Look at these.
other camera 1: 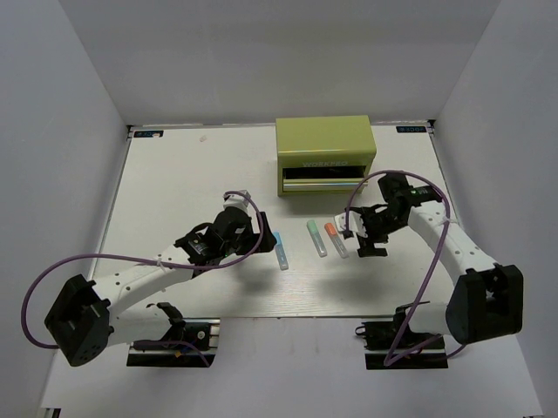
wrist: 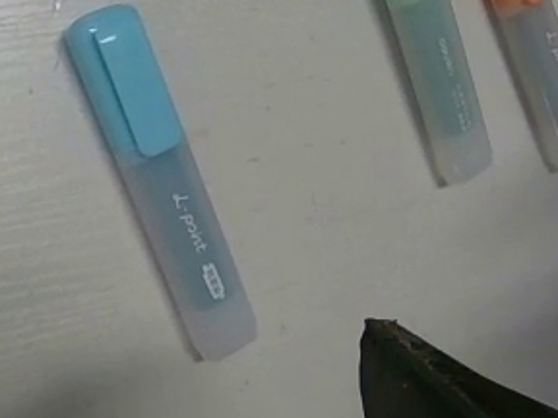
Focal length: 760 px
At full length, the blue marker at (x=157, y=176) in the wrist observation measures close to 4.7 in.
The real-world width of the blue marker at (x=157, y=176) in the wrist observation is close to 0.9 in.
